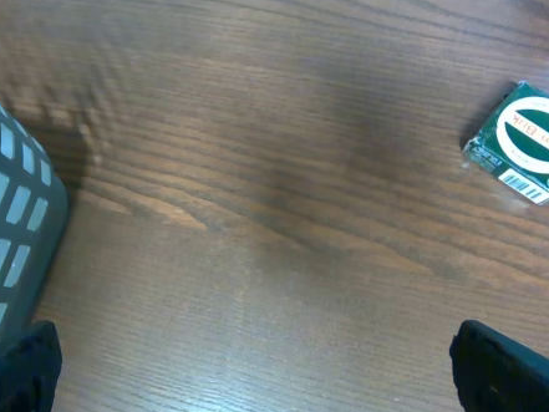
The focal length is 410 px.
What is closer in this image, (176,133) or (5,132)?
(5,132)

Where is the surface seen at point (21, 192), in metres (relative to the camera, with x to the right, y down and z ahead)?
(-0.148, -0.008, 0.228)

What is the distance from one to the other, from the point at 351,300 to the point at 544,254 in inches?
5.37

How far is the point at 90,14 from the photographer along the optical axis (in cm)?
36.2

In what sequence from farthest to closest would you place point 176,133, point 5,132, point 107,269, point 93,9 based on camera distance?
point 93,9 → point 176,133 → point 107,269 → point 5,132

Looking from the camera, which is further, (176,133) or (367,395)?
(176,133)

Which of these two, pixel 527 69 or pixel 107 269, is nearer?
pixel 107 269

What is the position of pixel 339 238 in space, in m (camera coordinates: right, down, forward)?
(0.046, 0.023, 0.294)

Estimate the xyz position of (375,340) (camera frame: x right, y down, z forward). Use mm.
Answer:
(67, 90, 274)

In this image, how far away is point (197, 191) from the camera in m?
0.309

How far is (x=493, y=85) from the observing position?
32.4 cm

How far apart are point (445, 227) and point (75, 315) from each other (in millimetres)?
273

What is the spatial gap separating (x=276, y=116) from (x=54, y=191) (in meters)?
0.174

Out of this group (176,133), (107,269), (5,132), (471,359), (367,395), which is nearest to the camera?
(471,359)

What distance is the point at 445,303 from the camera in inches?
10.99

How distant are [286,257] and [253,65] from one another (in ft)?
0.538

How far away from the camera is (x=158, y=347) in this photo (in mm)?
277

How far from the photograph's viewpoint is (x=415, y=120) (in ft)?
1.044

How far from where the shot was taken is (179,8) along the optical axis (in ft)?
1.178

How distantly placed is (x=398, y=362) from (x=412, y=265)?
65 mm

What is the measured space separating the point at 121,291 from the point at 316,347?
5.68 inches

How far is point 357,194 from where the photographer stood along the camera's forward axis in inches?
11.92

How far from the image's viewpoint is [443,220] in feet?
0.968
